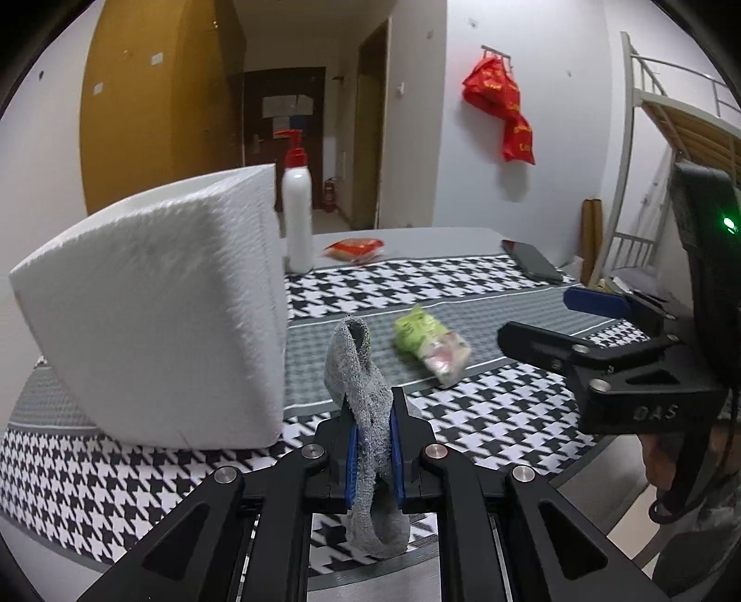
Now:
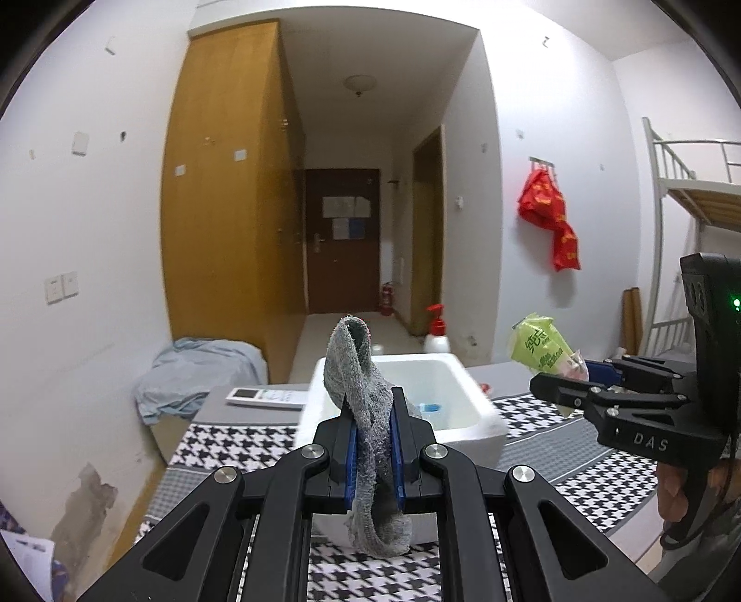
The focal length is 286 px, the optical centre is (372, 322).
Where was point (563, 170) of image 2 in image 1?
[522, 69]
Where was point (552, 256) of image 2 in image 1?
[501, 145]
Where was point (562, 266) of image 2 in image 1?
[513, 156]
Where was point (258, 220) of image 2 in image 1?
[174, 118]
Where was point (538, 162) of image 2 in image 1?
[492, 51]
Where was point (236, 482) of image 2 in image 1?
on the gripper
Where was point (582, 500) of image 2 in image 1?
[506, 414]
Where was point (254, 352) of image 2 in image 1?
hidden
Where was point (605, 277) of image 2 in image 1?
[563, 179]
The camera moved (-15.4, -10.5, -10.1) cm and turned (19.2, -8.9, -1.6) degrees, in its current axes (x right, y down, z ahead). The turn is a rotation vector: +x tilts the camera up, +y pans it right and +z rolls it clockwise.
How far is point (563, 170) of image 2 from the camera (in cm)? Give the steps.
Same point in image 1: (522, 69)
Lens distortion: too large to triangulate
Estimated depth ≈ 129.7 cm
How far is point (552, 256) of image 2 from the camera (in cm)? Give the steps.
Same point in image 1: (501, 145)
Lens distortion: too large to triangulate
Estimated depth ≈ 143.9 cm
